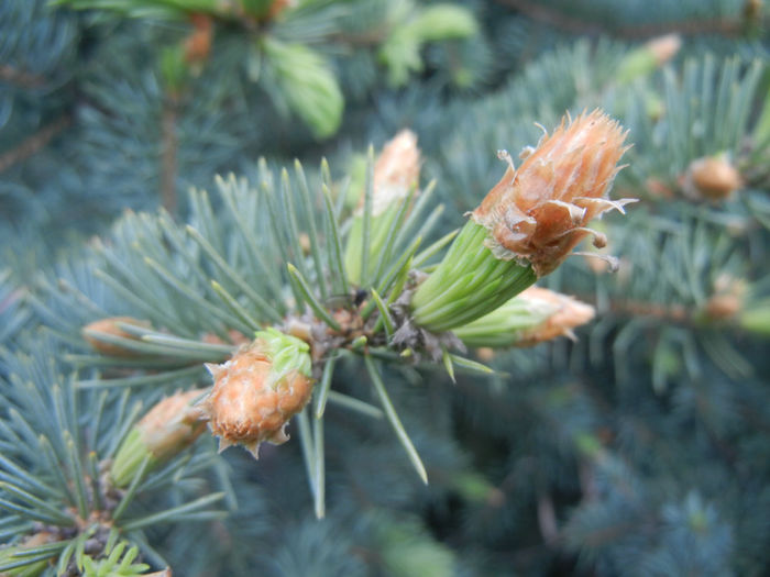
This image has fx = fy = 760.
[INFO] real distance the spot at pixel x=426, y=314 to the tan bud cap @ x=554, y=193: 1.8 centimetres
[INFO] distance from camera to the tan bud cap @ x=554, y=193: 6.3 centimetres
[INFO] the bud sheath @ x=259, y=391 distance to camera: 6.7 centimetres
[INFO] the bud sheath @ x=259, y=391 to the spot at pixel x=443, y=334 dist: 2.0 centimetres
